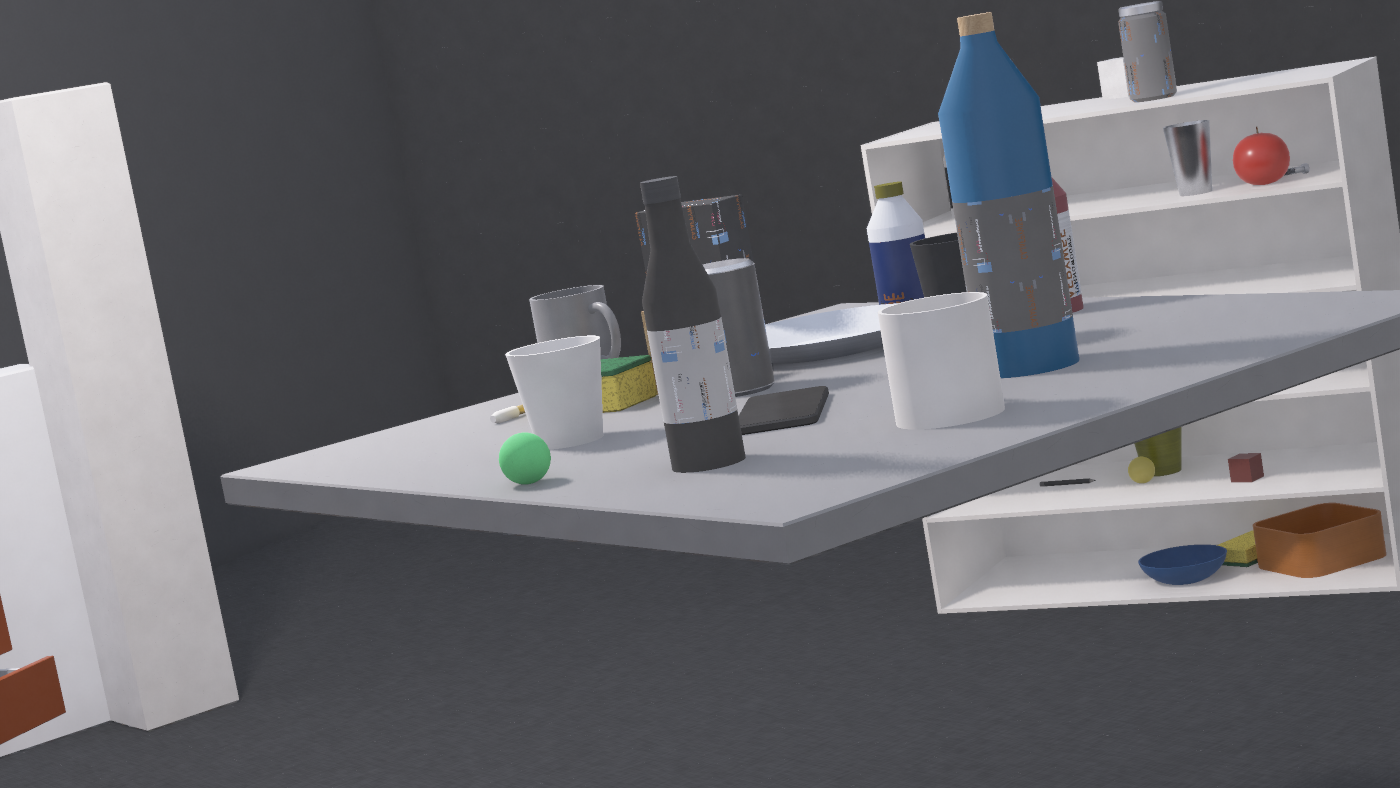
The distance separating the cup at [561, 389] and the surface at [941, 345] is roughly 0.38 meters.
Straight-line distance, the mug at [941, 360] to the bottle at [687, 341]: 0.20 meters.
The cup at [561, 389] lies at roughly 2.18 meters from the camera.
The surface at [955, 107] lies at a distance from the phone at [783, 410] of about 0.30 meters.
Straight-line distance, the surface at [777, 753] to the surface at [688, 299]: 1.57 meters.
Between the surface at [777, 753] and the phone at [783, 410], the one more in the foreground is the phone at [783, 410].
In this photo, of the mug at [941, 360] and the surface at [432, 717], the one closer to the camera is the mug at [941, 360].
